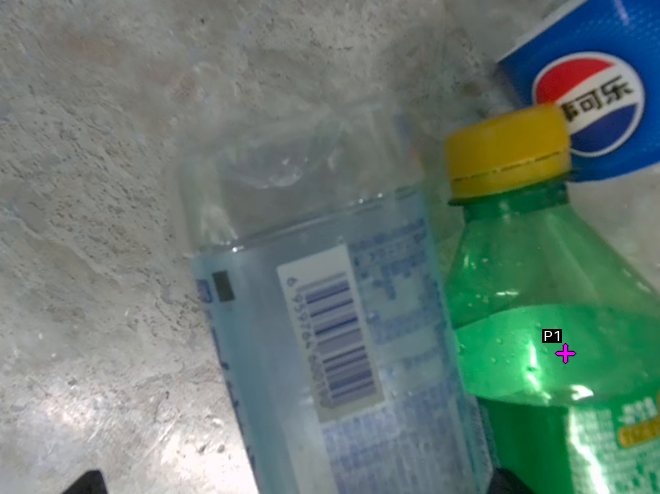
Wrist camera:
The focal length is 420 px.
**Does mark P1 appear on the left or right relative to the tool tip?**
right

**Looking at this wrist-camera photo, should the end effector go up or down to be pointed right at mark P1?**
up

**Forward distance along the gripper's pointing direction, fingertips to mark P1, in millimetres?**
~14 millimeters

